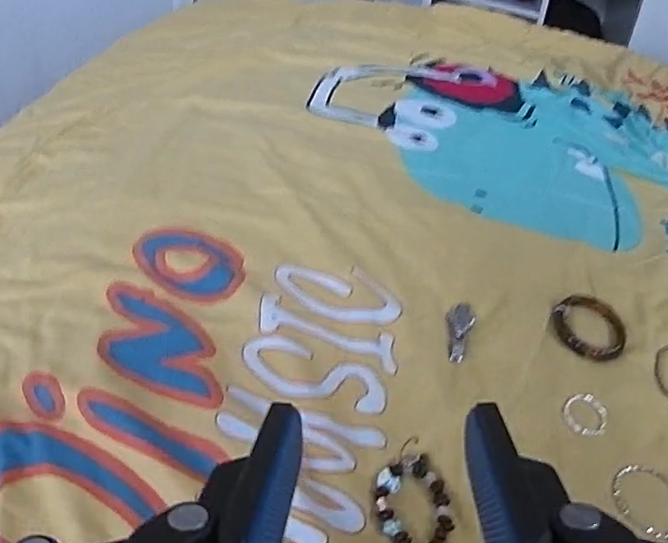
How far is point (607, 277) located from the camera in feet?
1.653

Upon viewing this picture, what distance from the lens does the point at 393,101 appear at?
752 millimetres

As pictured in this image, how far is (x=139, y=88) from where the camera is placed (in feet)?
2.469

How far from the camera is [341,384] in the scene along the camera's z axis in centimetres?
39.2

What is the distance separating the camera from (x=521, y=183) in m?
0.619

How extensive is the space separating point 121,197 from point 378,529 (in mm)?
422

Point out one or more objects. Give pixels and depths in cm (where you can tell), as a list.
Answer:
- bed (64, 215): 51.7 cm
- small pale ring (587, 414)
- teal dinosaur (531, 172): 64.3 cm
- dark bangle (588, 329)
- bead bracelet (414, 509)

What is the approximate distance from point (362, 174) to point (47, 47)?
1.489 m

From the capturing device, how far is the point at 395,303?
18.20 inches

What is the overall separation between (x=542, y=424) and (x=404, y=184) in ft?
1.039

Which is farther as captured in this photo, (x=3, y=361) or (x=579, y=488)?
(x=3, y=361)

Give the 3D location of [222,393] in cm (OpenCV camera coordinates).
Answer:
(-8.1, 8.7, 37.0)

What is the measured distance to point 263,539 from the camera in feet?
0.273

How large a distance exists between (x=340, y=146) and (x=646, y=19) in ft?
4.270

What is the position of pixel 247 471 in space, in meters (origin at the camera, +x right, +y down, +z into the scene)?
(-0.017, 0.037, 0.094)

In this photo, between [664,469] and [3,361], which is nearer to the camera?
[664,469]

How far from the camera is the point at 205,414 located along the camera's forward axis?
356mm

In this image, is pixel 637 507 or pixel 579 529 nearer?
pixel 579 529
